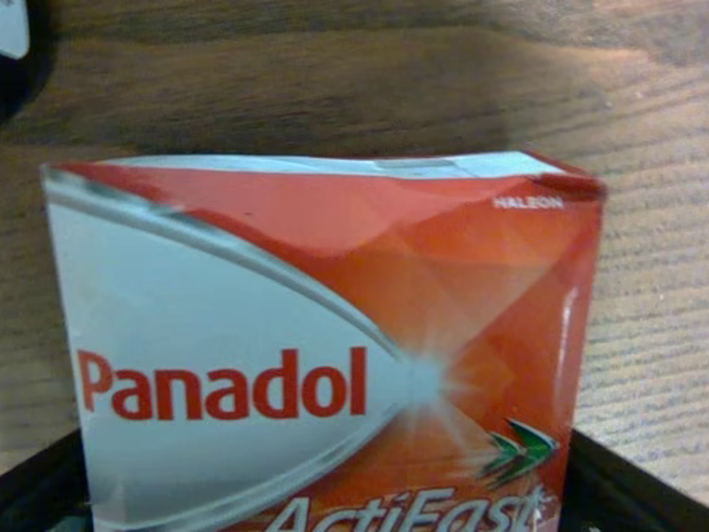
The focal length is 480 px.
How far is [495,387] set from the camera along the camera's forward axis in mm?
64

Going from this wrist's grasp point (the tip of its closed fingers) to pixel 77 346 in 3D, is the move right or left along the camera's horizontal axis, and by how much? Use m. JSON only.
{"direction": "left", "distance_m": 0.025}

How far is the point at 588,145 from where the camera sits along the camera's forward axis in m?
0.094

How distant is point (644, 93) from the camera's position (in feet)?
0.308

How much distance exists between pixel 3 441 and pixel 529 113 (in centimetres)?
12.3

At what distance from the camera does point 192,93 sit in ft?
0.273

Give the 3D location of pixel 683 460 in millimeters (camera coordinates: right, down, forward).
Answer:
(72, 43, 112)

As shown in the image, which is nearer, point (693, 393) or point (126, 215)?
point (126, 215)

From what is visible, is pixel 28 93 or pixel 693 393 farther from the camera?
pixel 693 393

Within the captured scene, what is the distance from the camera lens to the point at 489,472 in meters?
0.066

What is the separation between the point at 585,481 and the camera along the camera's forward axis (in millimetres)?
75

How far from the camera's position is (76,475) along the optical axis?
0.072 m

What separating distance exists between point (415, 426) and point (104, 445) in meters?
0.040

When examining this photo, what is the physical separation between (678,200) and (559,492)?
0.063m

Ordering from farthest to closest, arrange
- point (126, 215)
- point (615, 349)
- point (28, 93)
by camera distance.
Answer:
point (615, 349) → point (28, 93) → point (126, 215)

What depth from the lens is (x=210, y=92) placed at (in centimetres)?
8.4

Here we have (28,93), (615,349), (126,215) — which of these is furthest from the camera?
(615,349)

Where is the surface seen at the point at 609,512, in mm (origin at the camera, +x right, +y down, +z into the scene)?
(35, 34, 70)

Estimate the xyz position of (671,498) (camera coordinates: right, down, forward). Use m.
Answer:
(0.040, 0.030, 0.064)

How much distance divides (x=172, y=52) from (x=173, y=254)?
0.046 metres

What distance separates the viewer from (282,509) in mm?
62

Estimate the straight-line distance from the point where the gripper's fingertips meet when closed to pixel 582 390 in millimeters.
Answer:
59

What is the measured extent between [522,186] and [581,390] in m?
0.061

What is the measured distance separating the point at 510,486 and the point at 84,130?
0.294 ft

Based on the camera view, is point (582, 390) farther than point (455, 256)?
Yes

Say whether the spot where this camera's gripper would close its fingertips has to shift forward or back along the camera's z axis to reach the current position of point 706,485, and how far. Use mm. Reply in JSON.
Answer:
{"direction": "forward", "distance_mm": 19}

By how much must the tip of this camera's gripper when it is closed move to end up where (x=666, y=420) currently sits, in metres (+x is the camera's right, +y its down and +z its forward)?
(0.077, 0.000, 0.015)
